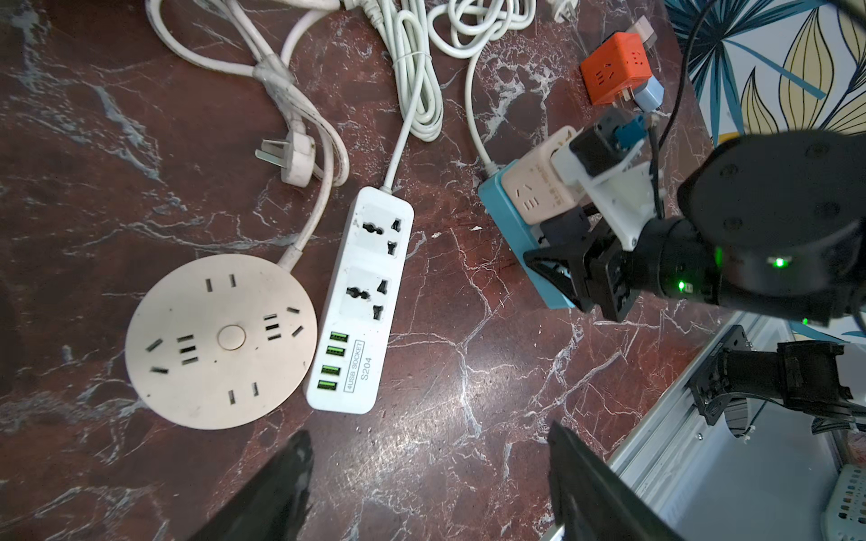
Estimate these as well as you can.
**The plug at [290, 153]: how far above or below the gripper axis, as the wrist camera sees it?
[1] up: 6.0 cm
[2] down: 6.0 cm**
1

**Camera view: the white power strip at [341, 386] left or right of the gripper?
[1] left
[2] right**
1

**Exercise: find the lateral displacement from the fingertips to the plug at [290, 153].
[1] right: 10.1 cm
[2] left: 10.1 cm**
2

**fingertips to the white power strip, forward component along the tool axis only?
[1] 9.4 cm
[2] 1.0 cm
[3] 4.5 cm
[4] 2.2 cm**
1

